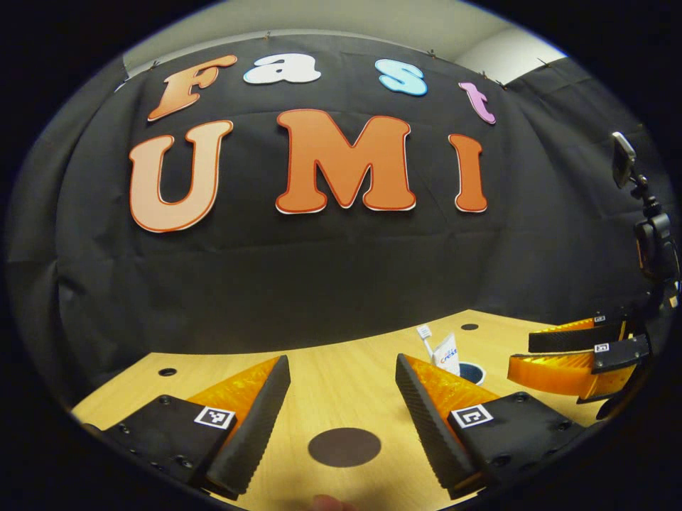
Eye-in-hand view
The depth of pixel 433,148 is fifty-seven centimetres.
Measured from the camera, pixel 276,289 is fifty-two centimetres away.
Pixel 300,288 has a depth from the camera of fifty-four centimetres.
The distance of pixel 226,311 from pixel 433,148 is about seventy-six centimetres.
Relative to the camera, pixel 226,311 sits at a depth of forty-nine centimetres.
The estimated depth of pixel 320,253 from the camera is fifty-four centimetres.
